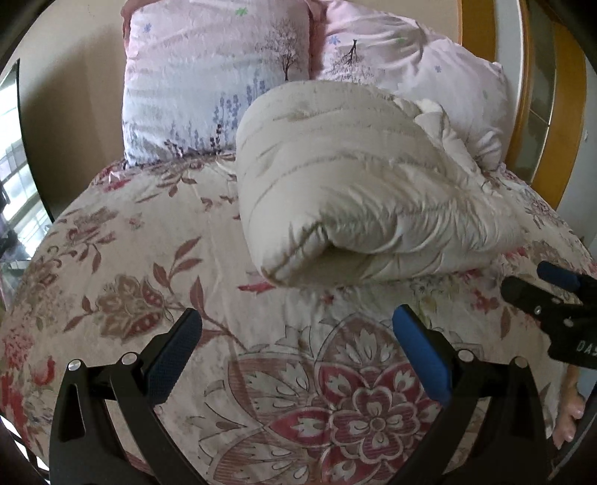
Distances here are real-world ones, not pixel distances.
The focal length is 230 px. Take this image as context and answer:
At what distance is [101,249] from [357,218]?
0.29 metres

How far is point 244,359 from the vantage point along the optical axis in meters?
0.13

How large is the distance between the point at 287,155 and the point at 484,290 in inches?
8.00

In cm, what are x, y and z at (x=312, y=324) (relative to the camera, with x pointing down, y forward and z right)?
(5.4, 14.8, 1.0)

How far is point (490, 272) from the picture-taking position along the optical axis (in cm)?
17.2

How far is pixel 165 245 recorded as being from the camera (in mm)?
213

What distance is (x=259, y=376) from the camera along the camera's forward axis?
0.12m

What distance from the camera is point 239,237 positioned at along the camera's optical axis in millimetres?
216

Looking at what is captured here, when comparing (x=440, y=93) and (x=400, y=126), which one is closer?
(x=400, y=126)

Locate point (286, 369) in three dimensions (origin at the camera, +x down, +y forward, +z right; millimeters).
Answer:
(76, 124, -7)

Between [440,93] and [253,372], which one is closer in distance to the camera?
[253,372]

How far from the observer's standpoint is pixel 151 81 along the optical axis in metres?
0.28

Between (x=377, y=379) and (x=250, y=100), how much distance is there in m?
0.41

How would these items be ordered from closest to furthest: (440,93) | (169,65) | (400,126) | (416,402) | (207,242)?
1. (416,402)
2. (400,126)
3. (207,242)
4. (169,65)
5. (440,93)

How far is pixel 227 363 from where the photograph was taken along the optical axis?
0.414ft

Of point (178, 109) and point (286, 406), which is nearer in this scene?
point (286, 406)

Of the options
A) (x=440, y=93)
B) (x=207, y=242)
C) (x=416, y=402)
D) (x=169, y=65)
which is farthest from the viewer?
(x=440, y=93)

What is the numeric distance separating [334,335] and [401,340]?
55 millimetres

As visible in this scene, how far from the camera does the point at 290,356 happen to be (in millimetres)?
130

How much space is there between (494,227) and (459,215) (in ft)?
0.17

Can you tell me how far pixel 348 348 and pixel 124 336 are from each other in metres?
0.18

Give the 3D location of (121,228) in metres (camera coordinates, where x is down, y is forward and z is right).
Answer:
(-0.019, 0.236, -0.232)

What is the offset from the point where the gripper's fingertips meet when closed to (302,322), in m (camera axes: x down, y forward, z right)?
(0.018, 0.018, 0.003)

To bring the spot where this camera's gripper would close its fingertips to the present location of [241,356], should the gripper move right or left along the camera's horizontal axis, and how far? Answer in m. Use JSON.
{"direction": "left", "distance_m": 0.035}

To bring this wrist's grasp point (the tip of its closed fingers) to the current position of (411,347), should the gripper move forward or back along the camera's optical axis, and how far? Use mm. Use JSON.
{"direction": "back", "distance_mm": 48}

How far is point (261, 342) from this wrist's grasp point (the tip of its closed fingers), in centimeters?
3.8

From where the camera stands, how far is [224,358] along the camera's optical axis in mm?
129
